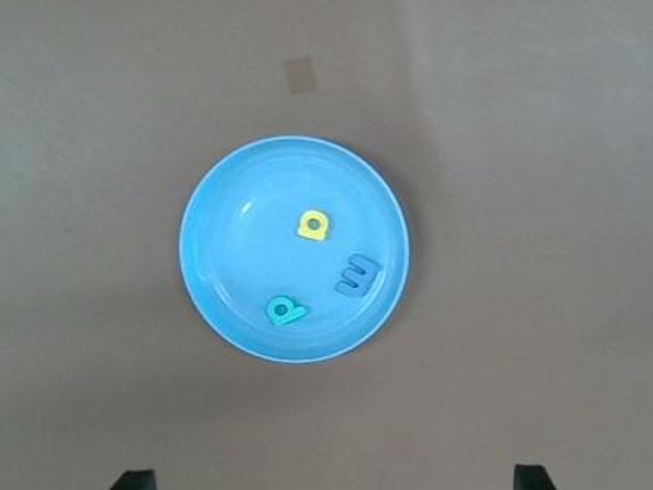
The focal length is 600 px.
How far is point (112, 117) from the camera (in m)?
0.53
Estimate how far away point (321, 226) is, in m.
0.53
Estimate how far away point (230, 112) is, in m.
0.53
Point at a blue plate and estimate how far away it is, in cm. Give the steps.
Position in the image: (294, 243)
Edges: (179, 249), (408, 249)
Size in pixels = 408 - 179 = 229 px
Physical size ≈ 19.7 cm
Depth = focal length * physical size / size in pixels = 600 * 19.7 / 229 = 51.6 cm
